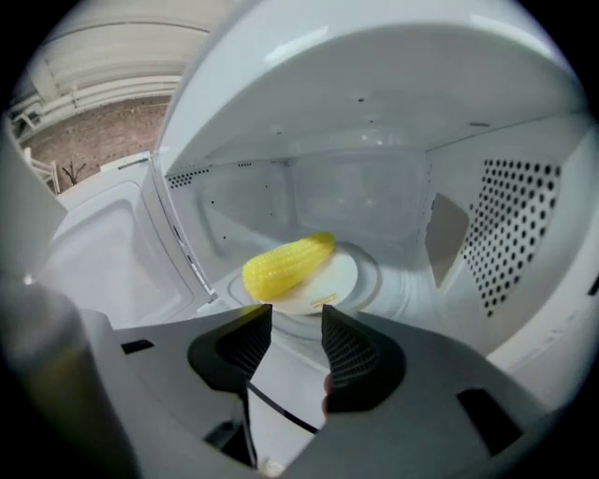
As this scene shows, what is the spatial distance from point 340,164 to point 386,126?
0.123 meters

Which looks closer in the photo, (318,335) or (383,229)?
(318,335)

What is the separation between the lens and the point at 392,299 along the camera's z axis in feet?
0.501

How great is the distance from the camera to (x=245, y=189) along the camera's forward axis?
24.7cm

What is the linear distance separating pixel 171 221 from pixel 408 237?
1.311 ft

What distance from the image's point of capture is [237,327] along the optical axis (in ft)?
0.203

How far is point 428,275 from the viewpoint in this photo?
13.5 centimetres

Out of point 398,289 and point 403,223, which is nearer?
point 398,289

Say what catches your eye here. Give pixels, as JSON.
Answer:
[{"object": "yellow corn cob", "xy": [284, 263]}, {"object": "white plate", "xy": [340, 278]}]

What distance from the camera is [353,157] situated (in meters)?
0.246

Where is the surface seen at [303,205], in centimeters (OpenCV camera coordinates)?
(1.2, -8.4, 36.0)

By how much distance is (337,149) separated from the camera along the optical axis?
240 mm

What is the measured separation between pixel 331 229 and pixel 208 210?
0.262 metres

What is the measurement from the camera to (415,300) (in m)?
0.135

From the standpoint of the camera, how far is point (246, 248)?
0.884 feet

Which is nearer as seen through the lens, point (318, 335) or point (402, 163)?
point (318, 335)

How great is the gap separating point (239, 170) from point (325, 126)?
15.4cm

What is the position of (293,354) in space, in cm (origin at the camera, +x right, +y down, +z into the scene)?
(-0.6, 12.9, 13.2)
